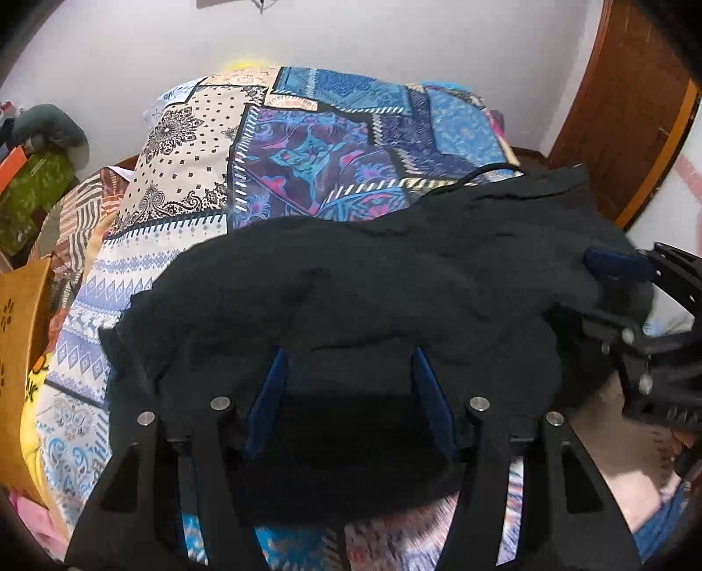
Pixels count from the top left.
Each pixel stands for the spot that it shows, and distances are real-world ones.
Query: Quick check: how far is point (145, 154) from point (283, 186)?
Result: approximately 226 mm
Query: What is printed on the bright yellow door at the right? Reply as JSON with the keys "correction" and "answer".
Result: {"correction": "The door at the right is brown, not bright yellow.", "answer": "No print can be seen on it."}
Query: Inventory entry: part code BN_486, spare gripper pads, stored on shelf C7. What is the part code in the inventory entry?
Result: BN_486
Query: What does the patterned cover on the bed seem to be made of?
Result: It seems to be made of fabric.
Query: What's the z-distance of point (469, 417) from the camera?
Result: approximately 70 mm
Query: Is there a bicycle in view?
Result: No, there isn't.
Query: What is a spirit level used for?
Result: A spirit level is used to check whether a surface is level or upright.
